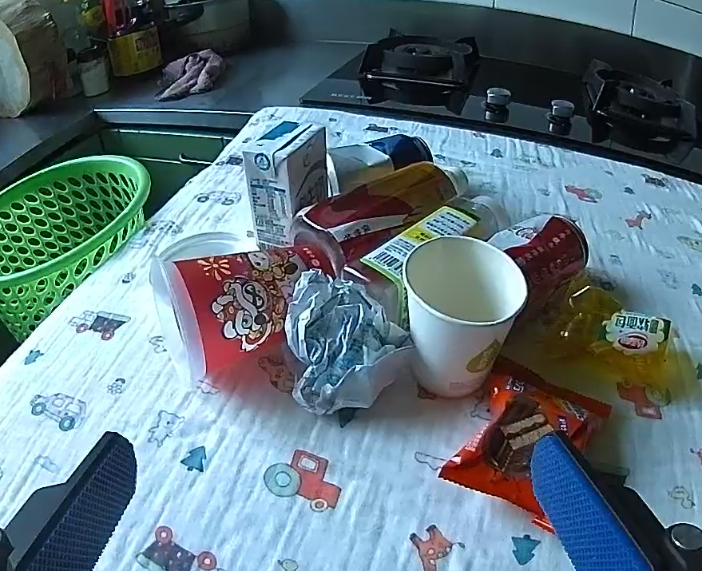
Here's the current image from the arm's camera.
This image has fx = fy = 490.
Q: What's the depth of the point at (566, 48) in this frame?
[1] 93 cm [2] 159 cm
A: [1]
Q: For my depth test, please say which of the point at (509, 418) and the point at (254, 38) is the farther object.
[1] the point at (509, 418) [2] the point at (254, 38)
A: [2]
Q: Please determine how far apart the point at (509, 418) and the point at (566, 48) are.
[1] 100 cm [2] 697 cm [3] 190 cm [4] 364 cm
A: [1]
